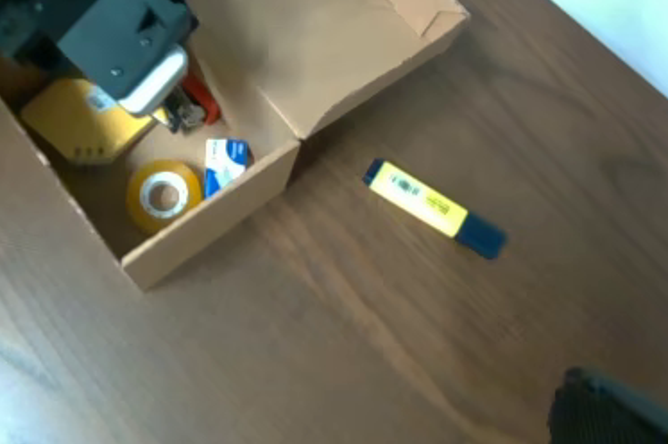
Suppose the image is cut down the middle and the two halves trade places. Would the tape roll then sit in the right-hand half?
Yes.
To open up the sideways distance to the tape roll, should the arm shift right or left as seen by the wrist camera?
Right.
